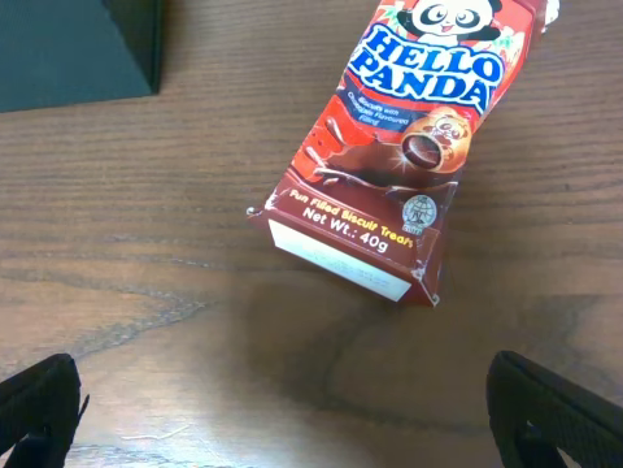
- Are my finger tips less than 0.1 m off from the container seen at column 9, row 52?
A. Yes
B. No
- B
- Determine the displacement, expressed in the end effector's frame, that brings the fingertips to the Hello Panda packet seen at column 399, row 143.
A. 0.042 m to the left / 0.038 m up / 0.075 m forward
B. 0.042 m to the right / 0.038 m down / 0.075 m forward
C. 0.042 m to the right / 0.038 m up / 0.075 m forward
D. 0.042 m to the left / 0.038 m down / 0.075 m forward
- C
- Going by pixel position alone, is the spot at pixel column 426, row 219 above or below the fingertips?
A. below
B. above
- B
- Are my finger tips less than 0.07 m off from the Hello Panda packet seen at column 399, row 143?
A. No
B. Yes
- A
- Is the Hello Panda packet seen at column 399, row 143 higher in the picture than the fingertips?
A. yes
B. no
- A
